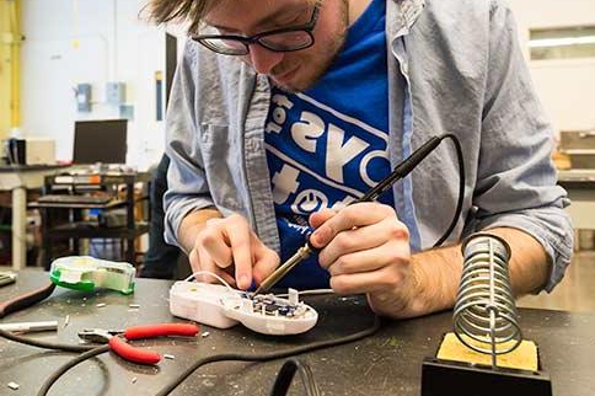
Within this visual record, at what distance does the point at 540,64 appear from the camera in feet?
16.2

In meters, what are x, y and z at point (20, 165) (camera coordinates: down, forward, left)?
(-0.21, 3.54, 1.72)

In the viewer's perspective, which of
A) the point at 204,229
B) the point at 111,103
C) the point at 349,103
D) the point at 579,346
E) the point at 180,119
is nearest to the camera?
the point at 579,346

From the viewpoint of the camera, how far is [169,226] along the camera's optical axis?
1056mm

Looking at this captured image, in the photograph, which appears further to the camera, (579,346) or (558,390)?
(579,346)

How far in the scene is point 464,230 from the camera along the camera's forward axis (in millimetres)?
909

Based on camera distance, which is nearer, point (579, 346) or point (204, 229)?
point (579, 346)

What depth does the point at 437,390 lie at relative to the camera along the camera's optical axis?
1.33ft

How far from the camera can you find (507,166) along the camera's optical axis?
85 centimetres

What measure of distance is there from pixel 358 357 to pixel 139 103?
5.76 m

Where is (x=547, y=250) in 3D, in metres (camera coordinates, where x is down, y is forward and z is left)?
(0.06, 0.76, -0.31)

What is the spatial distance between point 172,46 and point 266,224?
158cm

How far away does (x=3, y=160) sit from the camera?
395 centimetres

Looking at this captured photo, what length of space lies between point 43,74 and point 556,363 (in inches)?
259

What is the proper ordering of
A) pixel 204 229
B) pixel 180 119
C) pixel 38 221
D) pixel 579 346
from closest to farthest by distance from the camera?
pixel 579 346, pixel 204 229, pixel 180 119, pixel 38 221

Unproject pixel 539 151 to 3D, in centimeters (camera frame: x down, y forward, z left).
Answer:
(-7, 84, -33)

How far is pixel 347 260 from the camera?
0.60 meters

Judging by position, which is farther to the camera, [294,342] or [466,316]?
[294,342]

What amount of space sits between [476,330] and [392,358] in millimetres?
132

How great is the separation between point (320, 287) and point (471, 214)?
0.83 ft

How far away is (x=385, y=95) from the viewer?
89cm

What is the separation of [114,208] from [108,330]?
9.55 feet

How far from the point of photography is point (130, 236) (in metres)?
3.42
